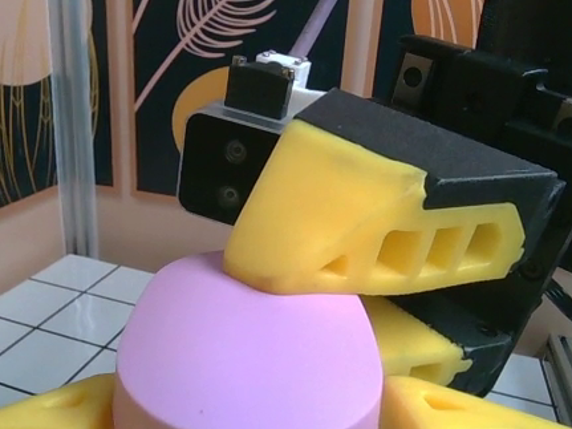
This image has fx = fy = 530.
Point (x=420, y=75) and point (x=197, y=64): which of them is farther from the lens? Reply in plain English.
Point (x=197, y=64) is the farther one.
If I'm looking through this camera, how far away is point (x=246, y=88)? Reply in plain English.
19.0cm from the camera.
Tell me if point (x=242, y=340) is beyond 5.7cm from the camera. (yes/no)
yes
Say whether point (x=279, y=219) is located less than 23cm from the camera that shot this. (yes/no)
yes
please estimate depth for point (x=171, y=407)
Reply in plain English.
Point (x=171, y=407) sits about 6.4cm away.
What is the distance between the camera and point (x=224, y=347)? Reply in plain English.
Estimated at 7.5cm.
